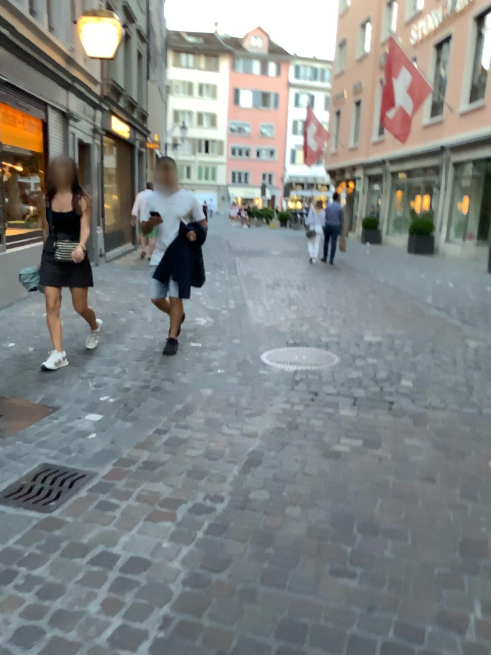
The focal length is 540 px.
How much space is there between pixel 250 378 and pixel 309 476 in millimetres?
1583

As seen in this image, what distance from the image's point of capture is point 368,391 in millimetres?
3977

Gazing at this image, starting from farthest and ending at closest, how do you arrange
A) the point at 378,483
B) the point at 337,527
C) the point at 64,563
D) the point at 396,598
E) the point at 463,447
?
1. the point at 463,447
2. the point at 378,483
3. the point at 337,527
4. the point at 64,563
5. the point at 396,598

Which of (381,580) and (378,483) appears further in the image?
(378,483)

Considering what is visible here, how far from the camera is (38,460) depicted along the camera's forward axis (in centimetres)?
275

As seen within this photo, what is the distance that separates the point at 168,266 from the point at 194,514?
2693mm

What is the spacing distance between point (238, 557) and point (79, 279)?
9.71ft

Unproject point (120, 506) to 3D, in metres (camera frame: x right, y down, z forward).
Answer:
(-0.54, 0.80, 2.33)

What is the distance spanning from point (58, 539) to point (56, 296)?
2561 mm

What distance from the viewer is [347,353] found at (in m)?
4.99

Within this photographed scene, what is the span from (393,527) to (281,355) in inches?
105

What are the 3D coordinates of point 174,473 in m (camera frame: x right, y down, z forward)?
(-0.35, 0.75, 2.64)

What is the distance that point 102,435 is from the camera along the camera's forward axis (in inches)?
121

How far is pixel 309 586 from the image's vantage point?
1867 mm

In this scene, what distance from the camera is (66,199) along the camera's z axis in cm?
414

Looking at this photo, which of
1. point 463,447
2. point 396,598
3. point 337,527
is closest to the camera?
point 396,598

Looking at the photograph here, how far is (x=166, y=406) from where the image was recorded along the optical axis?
3.53m

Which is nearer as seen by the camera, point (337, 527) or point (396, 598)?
point (396, 598)

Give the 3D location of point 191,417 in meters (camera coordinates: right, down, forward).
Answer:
(-0.33, 0.60, 3.37)

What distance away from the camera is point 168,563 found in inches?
77.2

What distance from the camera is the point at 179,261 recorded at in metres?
4.55

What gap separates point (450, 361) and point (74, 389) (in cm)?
318
